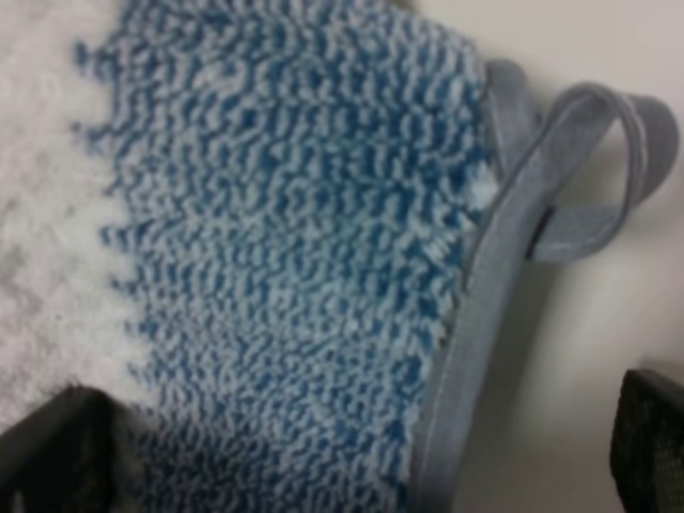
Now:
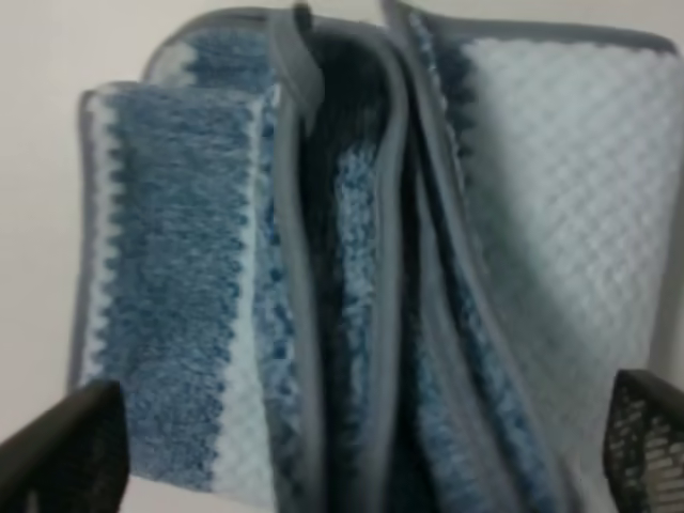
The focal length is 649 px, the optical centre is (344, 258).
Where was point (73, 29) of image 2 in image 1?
out of view
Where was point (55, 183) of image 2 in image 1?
out of view
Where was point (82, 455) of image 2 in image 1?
on the gripper
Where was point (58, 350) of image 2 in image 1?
out of view
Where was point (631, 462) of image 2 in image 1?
on the gripper
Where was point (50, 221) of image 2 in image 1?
out of view
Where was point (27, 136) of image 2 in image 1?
out of view
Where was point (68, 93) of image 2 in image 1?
out of view
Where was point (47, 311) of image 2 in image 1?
out of view
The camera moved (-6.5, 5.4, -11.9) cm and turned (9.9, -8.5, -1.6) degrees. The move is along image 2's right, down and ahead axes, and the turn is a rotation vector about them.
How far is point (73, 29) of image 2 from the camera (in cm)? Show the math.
In image 1: out of view, so can't triangulate
Estimated depth: about 26.3 cm
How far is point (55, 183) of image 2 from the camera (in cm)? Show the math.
In image 1: out of view, so can't triangulate
Estimated depth: about 27.3 cm
